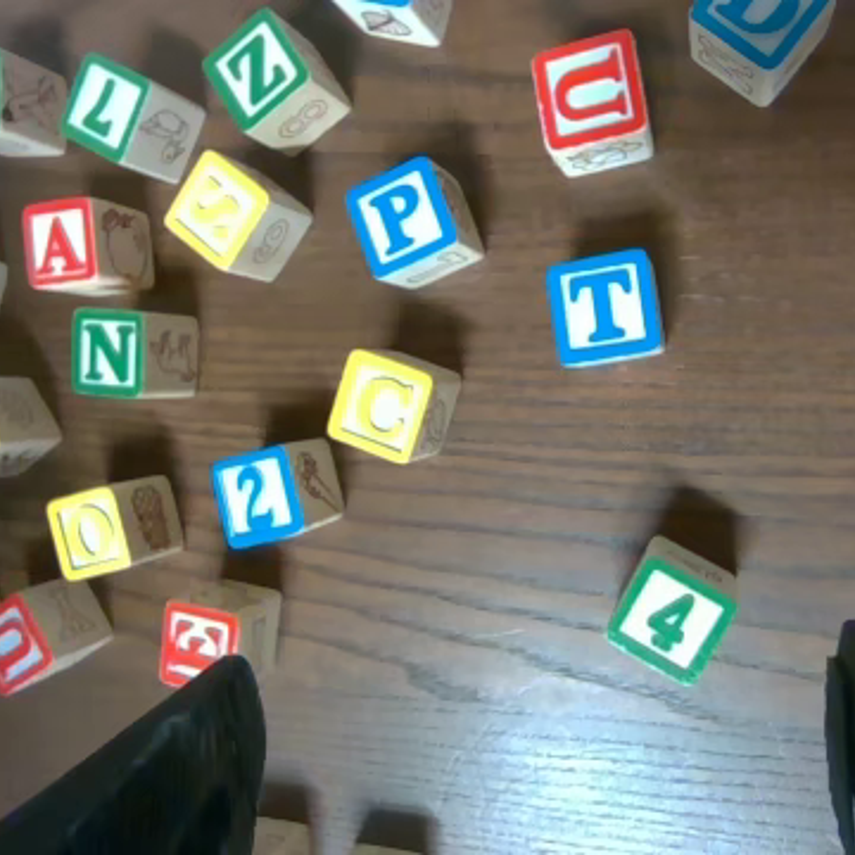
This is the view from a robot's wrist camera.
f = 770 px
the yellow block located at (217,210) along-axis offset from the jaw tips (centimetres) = 18.6
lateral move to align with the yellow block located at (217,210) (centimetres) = left by 10.2
